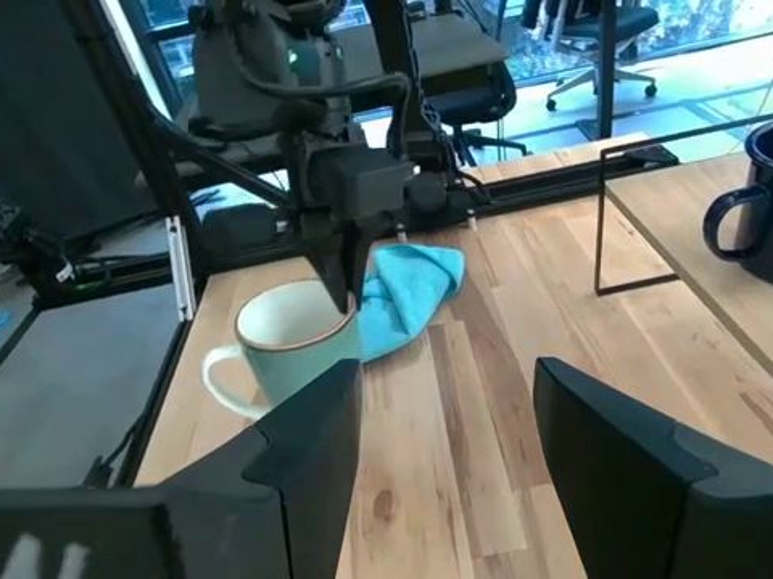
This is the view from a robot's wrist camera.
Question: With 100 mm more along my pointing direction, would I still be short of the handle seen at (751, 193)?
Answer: Yes

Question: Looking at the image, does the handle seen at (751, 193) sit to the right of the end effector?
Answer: Yes

